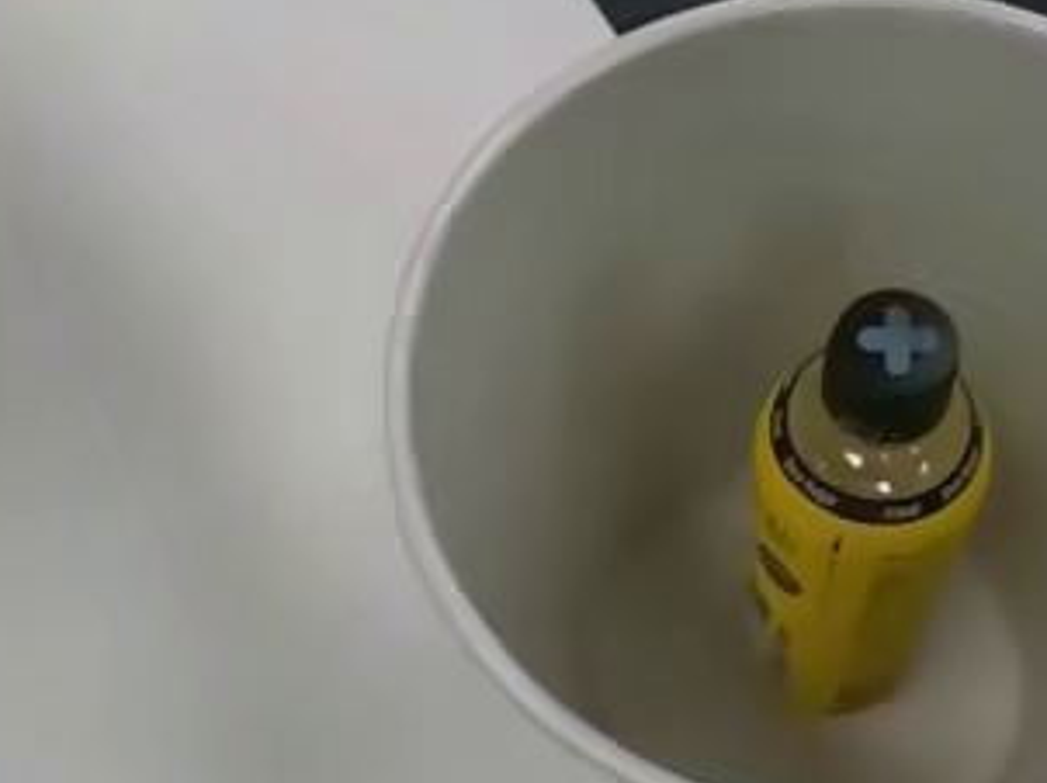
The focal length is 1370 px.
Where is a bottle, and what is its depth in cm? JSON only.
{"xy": [864, 472], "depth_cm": 33.4}
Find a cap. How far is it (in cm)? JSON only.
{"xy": [882, 365], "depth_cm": 31.0}
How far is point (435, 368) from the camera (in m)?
0.309
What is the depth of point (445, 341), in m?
0.315
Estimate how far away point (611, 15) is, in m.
1.577
